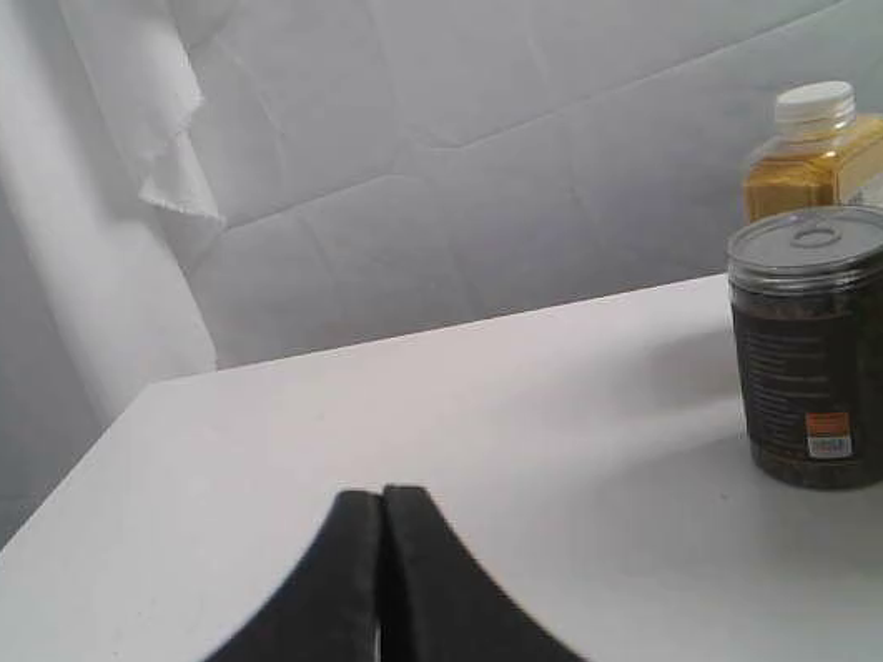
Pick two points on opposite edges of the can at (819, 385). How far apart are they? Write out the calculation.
Real span ≈ 13.3 cm
Edges: (813, 207), (823, 490)
Span in the image = √((823 − 813)² + (490 − 207)²) = 283 px
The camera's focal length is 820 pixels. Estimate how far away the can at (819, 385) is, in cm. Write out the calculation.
Distance from the camera = focal length × real span / span in the image = 820 × 13.3 / 283 = 38.5 cm
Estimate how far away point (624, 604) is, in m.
0.371
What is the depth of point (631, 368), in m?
0.537
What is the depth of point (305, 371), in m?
0.696
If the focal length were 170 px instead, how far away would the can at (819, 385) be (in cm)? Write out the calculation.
Distance from the camera = focal length × real span / span in the image = 170 × 13.3 / 283 = 8.0 cm
